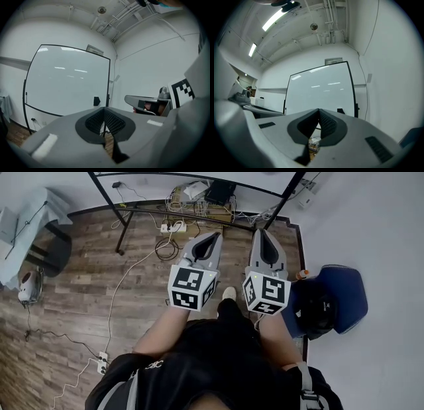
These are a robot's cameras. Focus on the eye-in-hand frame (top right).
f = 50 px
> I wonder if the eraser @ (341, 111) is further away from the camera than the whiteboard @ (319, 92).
no
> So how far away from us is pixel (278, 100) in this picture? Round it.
Close to 130 centimeters.
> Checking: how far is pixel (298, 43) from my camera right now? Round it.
The camera is 150 centimeters from pixel (298, 43).
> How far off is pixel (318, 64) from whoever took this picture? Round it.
Estimated at 123 centimeters.
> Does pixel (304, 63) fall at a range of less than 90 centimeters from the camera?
no
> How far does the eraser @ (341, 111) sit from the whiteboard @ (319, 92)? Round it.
My estimate is 35 centimeters.
